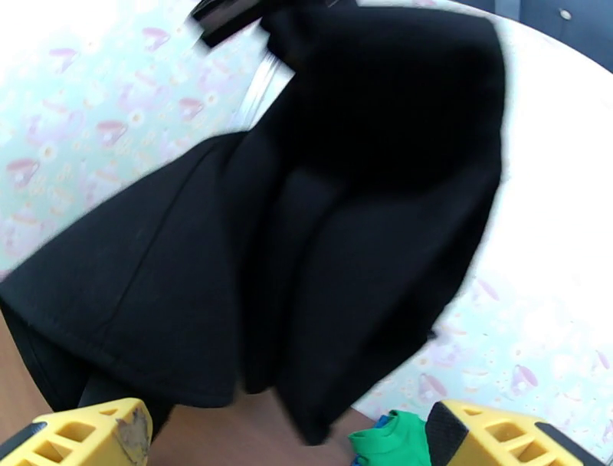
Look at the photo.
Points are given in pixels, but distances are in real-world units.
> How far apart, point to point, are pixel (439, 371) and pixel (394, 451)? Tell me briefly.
The distance is about 226 mm.
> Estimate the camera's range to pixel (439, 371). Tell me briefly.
Estimated at 530 mm.
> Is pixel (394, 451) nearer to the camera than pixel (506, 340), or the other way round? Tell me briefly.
It's pixel (394, 451).
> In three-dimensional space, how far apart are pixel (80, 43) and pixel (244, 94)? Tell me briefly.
About 438 mm.
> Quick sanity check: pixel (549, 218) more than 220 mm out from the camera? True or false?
True.
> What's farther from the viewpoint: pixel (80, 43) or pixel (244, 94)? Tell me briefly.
Pixel (244, 94), I'd say.
